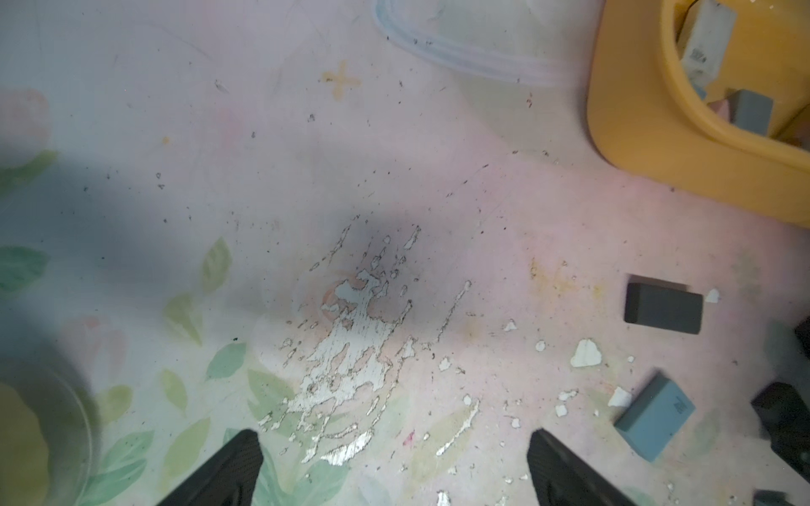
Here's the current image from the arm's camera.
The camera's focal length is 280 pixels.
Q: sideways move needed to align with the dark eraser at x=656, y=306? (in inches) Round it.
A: Right by 6 in
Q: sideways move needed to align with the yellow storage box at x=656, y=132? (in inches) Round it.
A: Right by 5 in
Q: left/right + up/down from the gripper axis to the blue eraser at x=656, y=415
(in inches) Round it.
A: Right by 6 in, then down by 3 in
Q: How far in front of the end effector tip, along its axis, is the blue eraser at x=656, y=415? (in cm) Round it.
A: 6 cm
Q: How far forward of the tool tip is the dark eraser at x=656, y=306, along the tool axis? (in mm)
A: 87 mm
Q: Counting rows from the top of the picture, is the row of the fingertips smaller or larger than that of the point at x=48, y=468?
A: Smaller
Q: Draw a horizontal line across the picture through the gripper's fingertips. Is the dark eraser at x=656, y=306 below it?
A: No
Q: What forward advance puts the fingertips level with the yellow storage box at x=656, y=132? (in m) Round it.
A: 0.10 m
